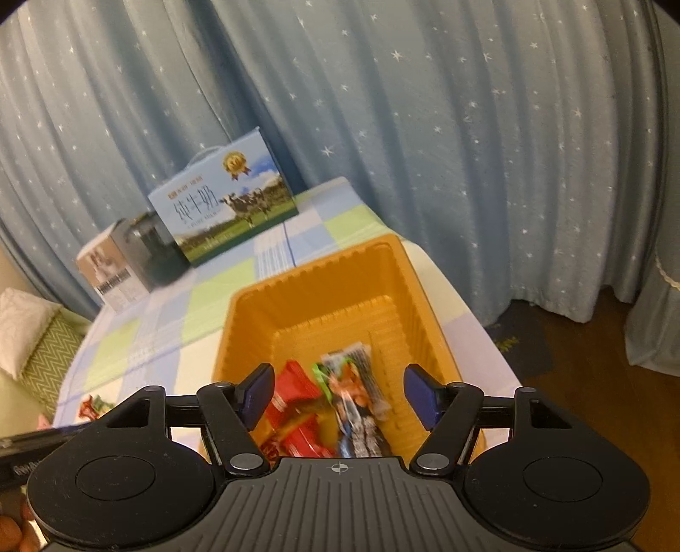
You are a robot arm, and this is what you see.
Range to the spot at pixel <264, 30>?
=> 56.0 cm
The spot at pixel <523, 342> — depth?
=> 105.8 cm
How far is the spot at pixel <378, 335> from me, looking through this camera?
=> 35.0 cm
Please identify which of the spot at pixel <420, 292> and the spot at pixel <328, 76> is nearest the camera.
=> the spot at pixel <420, 292>
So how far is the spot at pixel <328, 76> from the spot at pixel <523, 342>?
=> 109.5 cm
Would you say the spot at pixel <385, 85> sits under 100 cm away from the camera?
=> yep
